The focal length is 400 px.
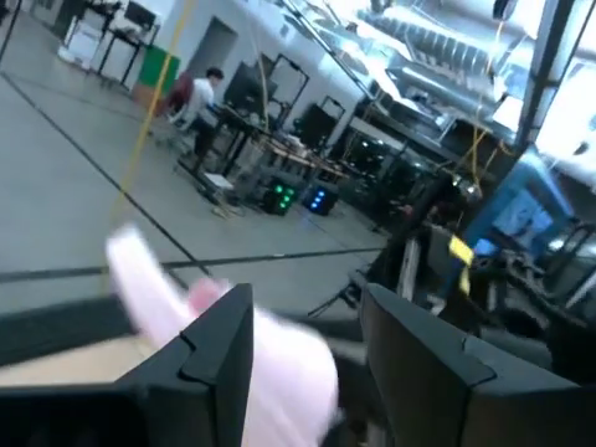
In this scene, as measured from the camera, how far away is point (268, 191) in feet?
16.509

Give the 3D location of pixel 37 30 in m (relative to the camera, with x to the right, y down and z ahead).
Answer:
(-3.778, -2.809, 5.571)

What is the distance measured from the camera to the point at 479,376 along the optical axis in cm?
6.2

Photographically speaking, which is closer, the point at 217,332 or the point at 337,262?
the point at 217,332

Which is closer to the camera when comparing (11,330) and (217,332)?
(217,332)

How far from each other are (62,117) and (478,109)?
168.34 inches

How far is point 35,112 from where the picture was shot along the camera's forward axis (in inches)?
153.66

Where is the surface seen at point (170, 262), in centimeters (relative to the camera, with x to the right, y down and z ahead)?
(-92.7, 28.4, 286.5)

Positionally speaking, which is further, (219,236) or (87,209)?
(219,236)

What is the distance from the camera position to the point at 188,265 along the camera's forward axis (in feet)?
9.790

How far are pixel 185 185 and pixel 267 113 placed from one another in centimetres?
136.8

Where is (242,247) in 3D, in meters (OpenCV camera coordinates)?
(-0.535, 0.232, 3.837)

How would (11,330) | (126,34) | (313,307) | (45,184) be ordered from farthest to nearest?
(126,34) > (313,307) > (45,184) > (11,330)

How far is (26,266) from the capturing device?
196.1 centimetres

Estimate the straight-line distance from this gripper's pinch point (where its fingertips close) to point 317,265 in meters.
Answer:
4.398

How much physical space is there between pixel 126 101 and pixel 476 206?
19.877ft

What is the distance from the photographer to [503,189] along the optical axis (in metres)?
1.049

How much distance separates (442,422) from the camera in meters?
0.069

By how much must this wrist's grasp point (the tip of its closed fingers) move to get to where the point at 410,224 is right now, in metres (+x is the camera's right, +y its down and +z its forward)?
(0.345, -0.018, 1.167)

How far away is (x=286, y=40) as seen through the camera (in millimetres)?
4947

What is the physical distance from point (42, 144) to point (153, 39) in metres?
2.931

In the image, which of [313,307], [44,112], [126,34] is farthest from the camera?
[126,34]

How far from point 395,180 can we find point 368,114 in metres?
0.899

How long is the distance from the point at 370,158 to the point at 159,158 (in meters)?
2.667

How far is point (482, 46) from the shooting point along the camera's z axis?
3.182 metres

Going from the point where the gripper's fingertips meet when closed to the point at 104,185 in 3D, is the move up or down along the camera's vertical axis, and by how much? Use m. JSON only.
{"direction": "up", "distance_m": 0.352}

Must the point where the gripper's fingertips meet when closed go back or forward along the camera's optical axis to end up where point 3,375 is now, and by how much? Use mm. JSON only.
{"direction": "forward", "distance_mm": 340}
